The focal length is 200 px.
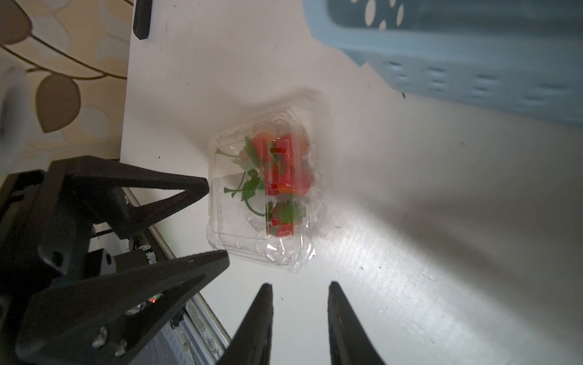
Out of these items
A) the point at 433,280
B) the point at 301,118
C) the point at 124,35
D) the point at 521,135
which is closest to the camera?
the point at 521,135

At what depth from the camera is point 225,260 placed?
13.5 cm

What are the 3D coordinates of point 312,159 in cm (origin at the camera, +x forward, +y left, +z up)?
(16.0, -1.6, 1.6)

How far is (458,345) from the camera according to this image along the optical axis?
0.377 feet

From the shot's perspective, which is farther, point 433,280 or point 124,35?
point 124,35

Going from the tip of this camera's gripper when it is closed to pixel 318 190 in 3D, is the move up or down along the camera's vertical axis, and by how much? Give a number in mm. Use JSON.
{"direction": "up", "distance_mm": 43}

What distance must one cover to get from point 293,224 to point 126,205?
13.7 cm

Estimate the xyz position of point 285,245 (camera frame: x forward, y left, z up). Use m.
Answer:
(0.179, 0.006, -0.053)

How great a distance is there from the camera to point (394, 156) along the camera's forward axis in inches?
5.04

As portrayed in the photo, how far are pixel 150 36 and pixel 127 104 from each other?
137mm

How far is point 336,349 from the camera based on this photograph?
3.05 inches

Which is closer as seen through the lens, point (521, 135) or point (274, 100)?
point (521, 135)

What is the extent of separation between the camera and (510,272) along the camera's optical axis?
102 mm

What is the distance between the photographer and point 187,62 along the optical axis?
0.255 metres

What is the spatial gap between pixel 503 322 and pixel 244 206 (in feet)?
0.612

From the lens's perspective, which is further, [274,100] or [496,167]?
[274,100]

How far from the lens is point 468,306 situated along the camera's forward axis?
0.112 meters

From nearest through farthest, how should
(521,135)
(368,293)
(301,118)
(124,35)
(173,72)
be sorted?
(521,135), (368,293), (301,118), (173,72), (124,35)

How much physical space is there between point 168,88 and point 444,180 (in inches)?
12.96

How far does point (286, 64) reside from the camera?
170mm

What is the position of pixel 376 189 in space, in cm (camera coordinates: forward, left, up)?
(13.5, -5.6, -0.5)

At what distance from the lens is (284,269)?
181 millimetres

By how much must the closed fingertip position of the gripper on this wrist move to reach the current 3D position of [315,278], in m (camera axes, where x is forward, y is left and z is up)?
(0.069, -0.018, -0.022)

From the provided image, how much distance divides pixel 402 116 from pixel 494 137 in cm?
4.4

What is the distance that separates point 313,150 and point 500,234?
115 millimetres

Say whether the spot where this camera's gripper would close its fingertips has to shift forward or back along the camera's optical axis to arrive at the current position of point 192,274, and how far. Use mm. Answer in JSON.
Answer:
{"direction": "forward", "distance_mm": 25}

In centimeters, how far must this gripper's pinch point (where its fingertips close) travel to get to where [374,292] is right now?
7.4
